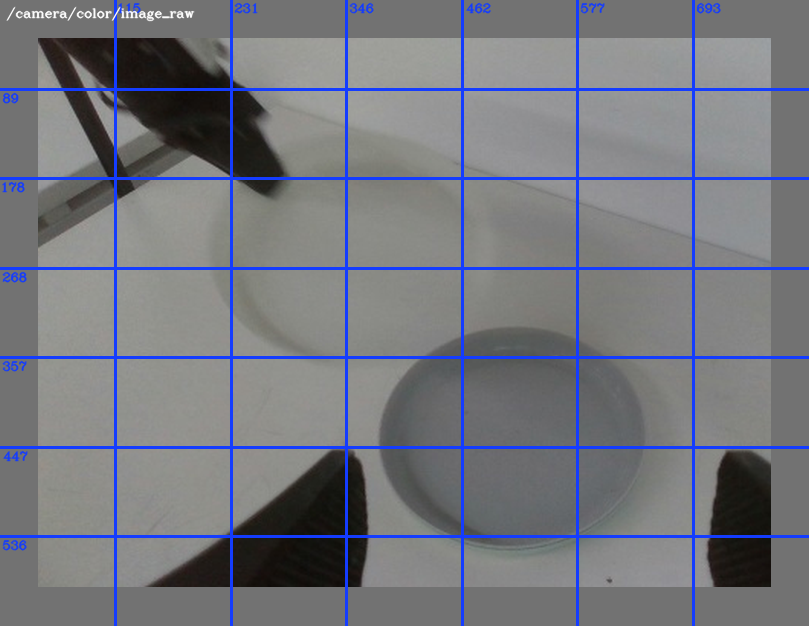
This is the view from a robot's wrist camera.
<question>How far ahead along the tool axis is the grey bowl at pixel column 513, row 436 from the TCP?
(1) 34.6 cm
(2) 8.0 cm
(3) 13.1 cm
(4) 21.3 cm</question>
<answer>1</answer>
